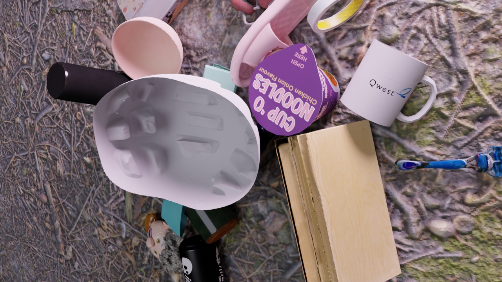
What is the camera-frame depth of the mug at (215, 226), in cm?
75.0
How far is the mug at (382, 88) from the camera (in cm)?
51.9
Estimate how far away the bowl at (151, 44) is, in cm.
76.4
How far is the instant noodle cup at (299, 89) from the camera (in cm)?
56.8
